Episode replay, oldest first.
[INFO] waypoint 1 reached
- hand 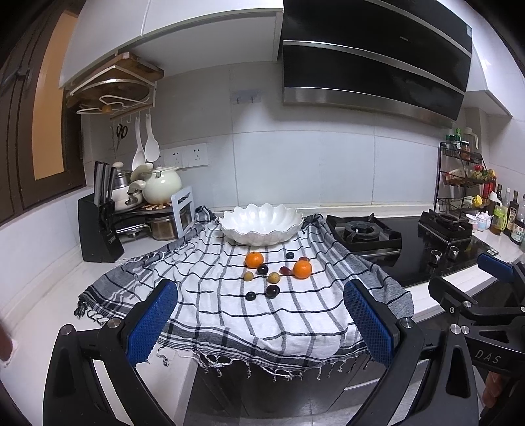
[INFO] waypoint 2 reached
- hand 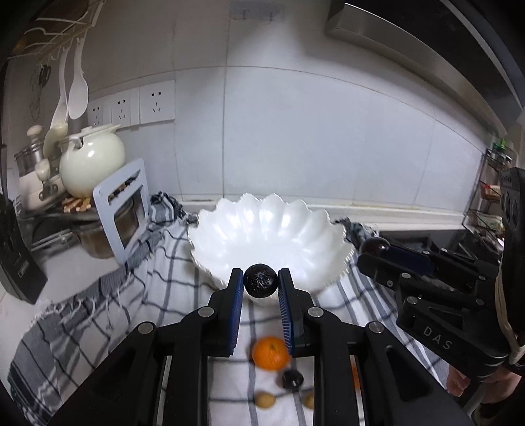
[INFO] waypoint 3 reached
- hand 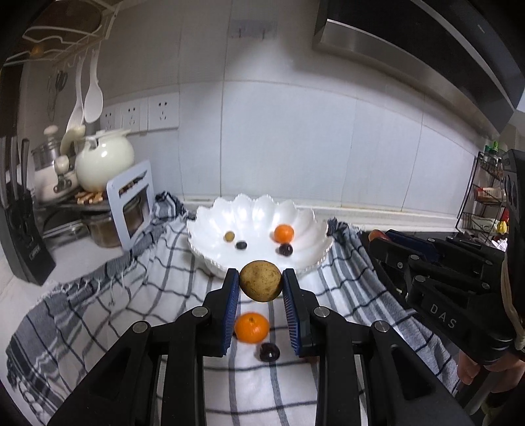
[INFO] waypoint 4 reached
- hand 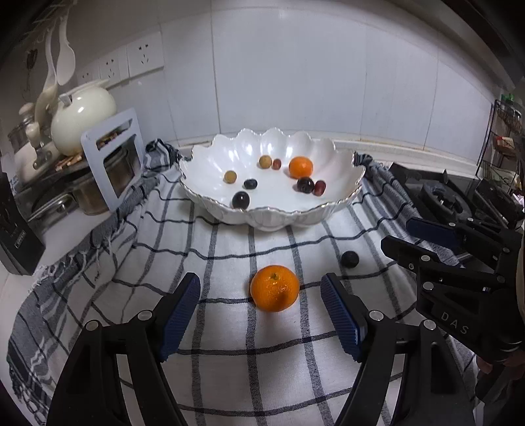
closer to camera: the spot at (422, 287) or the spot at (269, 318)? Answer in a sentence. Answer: Of the spot at (269, 318) and the spot at (422, 287), the one nearer the lens is the spot at (422, 287).
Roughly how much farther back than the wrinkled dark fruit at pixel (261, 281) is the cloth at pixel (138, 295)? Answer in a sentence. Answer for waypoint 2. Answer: The difference in camera distance, the cloth at pixel (138, 295) minus the wrinkled dark fruit at pixel (261, 281), is 15.4 centimeters.
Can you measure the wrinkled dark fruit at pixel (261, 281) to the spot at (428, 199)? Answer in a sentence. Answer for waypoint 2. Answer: The 3D distance between the wrinkled dark fruit at pixel (261, 281) and the spot at (428, 199) comes to 73.2 centimeters.
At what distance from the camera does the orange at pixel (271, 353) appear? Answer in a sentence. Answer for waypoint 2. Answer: The z-distance from the camera to the orange at pixel (271, 353) is 19.9 centimeters.
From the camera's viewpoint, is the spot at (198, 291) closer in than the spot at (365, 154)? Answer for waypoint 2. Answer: yes
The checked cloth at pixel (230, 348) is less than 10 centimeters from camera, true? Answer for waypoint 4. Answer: no
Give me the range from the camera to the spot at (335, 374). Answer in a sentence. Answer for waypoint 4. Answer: The distance between the lens and the spot at (335, 374) is 13.6 centimeters.
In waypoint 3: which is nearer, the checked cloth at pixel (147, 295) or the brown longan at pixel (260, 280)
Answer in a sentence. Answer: Of the checked cloth at pixel (147, 295) and the brown longan at pixel (260, 280), nearest the camera position is the brown longan.
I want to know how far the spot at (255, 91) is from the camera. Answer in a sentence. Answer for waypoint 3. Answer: The camera sees the spot at (255, 91) at a depth of 40.6 centimeters.
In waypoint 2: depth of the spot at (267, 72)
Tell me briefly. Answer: The camera depth at the spot at (267, 72) is 33.5 centimeters.
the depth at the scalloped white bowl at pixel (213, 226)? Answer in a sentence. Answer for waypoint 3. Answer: From where the picture was taken, the scalloped white bowl at pixel (213, 226) is about 44.8 centimeters away.
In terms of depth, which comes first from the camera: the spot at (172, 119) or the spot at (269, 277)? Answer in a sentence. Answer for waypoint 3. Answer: Of the spot at (172, 119) and the spot at (269, 277), the lower depth value goes to the spot at (269, 277).
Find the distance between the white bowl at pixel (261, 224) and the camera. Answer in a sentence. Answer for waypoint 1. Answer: The white bowl at pixel (261, 224) has a depth from the camera of 77.5 centimeters.
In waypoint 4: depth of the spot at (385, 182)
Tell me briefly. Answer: The depth of the spot at (385, 182) is 30.7 centimeters.
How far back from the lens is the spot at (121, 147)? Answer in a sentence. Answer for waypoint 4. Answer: The spot at (121, 147) lies at roughly 33.0 centimeters from the camera.
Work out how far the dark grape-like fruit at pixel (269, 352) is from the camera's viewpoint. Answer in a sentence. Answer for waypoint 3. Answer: The dark grape-like fruit at pixel (269, 352) appears at a camera distance of 21.7 centimeters.
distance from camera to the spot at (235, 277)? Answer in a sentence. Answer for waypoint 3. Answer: The spot at (235, 277) appears at a camera distance of 11.2 centimeters.
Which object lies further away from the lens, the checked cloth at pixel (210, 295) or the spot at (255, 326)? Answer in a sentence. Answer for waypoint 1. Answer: For the checked cloth at pixel (210, 295) versus the spot at (255, 326), the deeper object is the checked cloth at pixel (210, 295).
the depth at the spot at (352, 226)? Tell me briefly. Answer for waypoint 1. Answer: The depth of the spot at (352, 226) is 62.0 centimeters.
